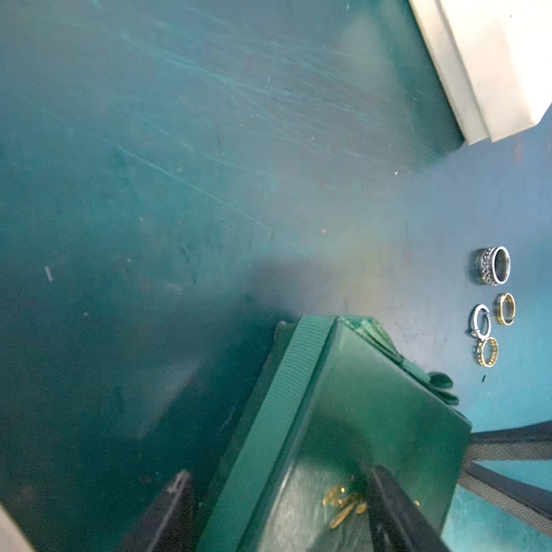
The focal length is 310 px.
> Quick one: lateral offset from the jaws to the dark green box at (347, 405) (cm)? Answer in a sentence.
Centering the tool tip on the dark green box at (347, 405) calls for a sideways translation of 1.9 cm right.
